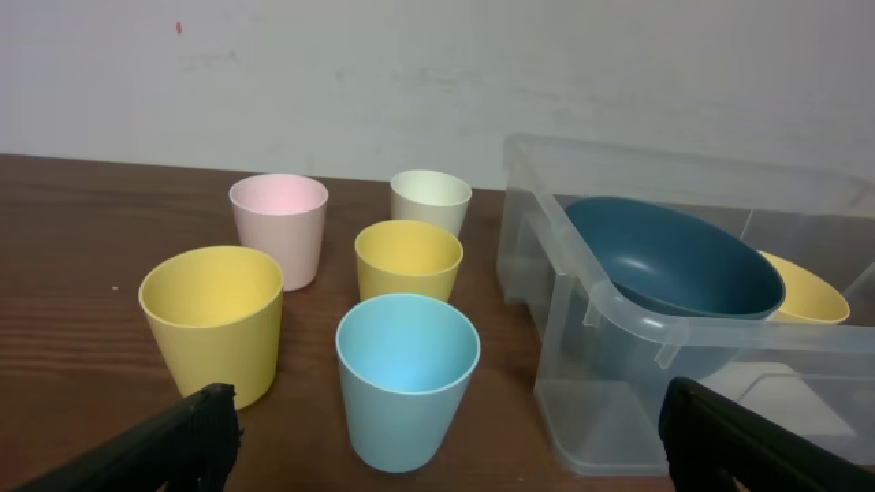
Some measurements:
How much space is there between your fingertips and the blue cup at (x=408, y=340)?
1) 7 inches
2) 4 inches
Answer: 1) 7 inches
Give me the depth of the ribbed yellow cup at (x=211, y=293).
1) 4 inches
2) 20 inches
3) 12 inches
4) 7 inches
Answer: 3) 12 inches
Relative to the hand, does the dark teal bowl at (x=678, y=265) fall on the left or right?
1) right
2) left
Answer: 1) right
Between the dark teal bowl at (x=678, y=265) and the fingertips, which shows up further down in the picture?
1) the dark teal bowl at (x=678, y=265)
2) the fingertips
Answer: 2) the fingertips
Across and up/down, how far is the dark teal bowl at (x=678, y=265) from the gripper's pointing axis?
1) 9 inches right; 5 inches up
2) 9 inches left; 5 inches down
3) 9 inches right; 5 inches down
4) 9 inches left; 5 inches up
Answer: 3) 9 inches right; 5 inches down
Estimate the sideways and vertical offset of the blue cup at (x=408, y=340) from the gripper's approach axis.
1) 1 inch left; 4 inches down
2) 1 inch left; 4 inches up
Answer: 1) 1 inch left; 4 inches down
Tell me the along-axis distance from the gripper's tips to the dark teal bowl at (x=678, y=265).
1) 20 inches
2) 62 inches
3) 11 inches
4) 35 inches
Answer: 3) 11 inches
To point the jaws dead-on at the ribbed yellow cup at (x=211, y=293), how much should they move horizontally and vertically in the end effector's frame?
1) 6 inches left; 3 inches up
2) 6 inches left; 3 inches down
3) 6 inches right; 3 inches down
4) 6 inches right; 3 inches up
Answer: 2) 6 inches left; 3 inches down
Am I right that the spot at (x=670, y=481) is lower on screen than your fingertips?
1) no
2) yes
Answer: 2) yes
